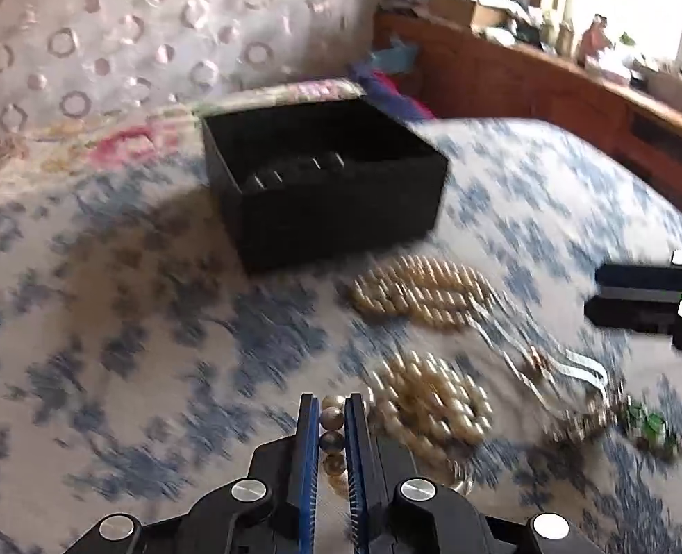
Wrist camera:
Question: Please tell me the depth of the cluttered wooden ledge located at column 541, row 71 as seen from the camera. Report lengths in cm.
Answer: 131.5 cm.

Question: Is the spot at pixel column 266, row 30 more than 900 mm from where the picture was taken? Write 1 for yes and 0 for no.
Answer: 1

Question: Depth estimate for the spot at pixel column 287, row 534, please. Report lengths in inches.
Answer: 2.4 in.

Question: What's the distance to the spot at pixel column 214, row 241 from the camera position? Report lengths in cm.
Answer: 26.1 cm.

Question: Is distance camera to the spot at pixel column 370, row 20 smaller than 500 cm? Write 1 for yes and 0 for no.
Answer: 1

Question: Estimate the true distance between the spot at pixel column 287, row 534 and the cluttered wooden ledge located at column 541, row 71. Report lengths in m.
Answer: 1.663 m.

